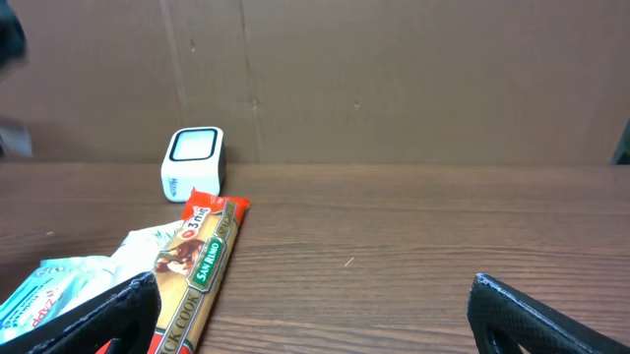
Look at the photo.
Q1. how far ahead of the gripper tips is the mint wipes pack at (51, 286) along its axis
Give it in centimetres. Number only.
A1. 16.1

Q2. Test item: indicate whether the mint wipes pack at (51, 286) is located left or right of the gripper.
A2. left

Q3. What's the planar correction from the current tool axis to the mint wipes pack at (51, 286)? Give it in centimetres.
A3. left by 25.4; down by 15.5

